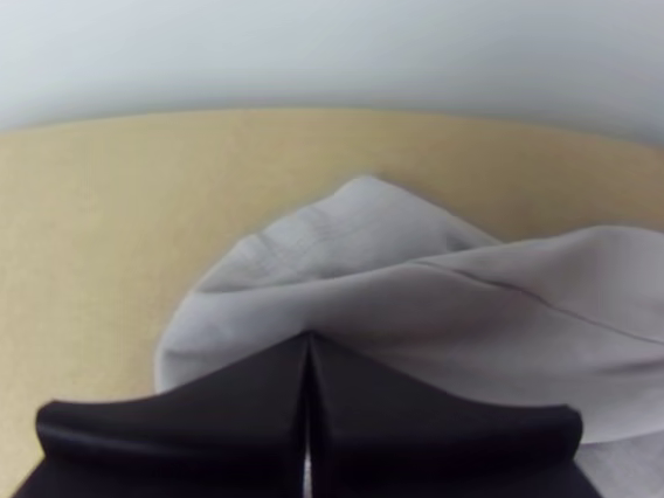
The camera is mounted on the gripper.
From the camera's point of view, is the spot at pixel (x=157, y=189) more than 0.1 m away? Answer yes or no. yes
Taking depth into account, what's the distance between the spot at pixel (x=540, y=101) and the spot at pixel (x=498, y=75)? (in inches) 2.3 in
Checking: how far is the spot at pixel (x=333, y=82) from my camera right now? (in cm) 30.9 cm
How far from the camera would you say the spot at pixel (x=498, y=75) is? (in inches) 12.3 in
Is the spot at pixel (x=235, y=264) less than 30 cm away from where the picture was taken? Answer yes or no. yes
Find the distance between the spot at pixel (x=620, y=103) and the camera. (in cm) 33.7 cm
